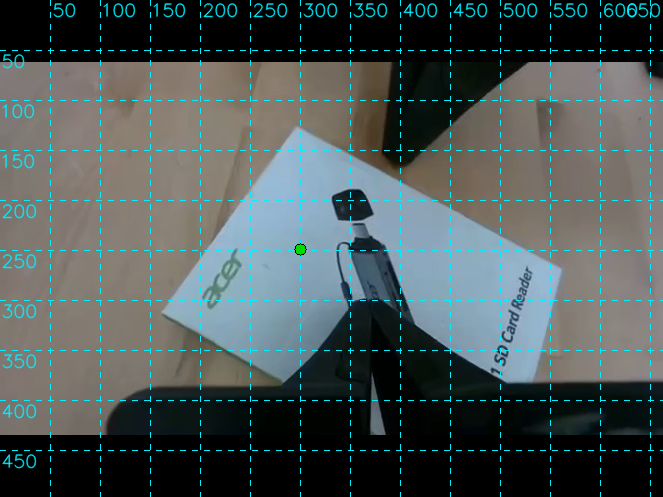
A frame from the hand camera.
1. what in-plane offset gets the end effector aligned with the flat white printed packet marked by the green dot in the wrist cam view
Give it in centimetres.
2.2 cm to the left, 1.6 cm up
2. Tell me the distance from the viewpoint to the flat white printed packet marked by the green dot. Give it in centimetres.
About 11.6 cm
